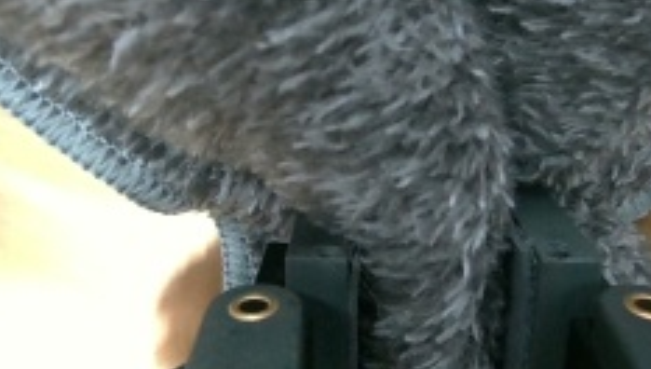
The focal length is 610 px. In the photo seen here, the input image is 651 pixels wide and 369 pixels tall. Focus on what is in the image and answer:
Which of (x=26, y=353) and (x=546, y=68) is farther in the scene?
(x=26, y=353)

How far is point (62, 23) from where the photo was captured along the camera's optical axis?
63 mm

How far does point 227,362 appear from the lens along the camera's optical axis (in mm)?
62

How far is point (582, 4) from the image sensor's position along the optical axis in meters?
0.072

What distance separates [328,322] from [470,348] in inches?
0.82

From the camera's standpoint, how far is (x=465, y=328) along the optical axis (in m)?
0.081

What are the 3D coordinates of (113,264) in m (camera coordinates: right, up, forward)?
(-0.072, -0.027, 0.212)

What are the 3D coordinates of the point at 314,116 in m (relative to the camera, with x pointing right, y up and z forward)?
(-0.001, 0.008, 0.070)

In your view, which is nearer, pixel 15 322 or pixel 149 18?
pixel 149 18

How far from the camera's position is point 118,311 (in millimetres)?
205

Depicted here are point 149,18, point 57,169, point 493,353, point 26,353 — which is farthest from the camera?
point 57,169

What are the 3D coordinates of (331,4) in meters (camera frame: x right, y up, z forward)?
(0.001, 0.019, 0.065)

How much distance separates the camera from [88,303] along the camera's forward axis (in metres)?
0.207

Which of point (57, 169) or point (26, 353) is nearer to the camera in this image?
point (26, 353)

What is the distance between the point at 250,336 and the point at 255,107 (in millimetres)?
25

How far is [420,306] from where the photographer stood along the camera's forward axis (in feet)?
0.262

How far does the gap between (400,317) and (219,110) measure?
0.118 feet

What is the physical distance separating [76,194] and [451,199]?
0.597 ft

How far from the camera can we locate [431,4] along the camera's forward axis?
69 millimetres

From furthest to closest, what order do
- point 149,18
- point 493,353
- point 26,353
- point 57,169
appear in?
1. point 57,169
2. point 26,353
3. point 493,353
4. point 149,18

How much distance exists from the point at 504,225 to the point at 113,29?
5.3 centimetres

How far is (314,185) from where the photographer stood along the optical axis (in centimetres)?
7.6

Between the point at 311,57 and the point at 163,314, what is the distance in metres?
0.156
